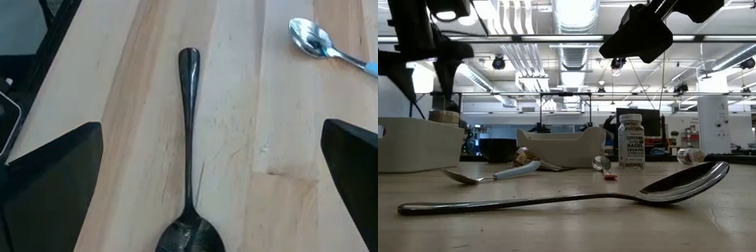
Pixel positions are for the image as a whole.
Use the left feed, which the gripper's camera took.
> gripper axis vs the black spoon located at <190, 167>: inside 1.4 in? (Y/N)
N
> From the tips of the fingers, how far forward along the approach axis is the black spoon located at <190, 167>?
10.2 cm
